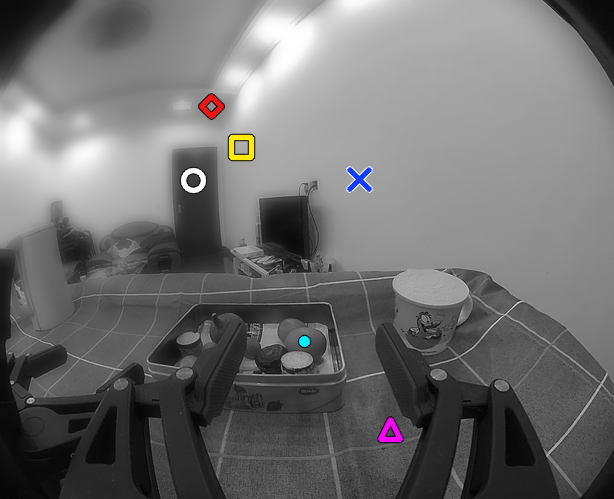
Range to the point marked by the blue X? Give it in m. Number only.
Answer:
1.3
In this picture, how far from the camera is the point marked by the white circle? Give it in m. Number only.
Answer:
3.8
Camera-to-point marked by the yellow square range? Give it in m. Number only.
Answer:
3.0
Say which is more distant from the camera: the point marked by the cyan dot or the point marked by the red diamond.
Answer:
point marked by the red diamond
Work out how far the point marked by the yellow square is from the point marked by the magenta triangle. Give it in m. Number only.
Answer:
3.5
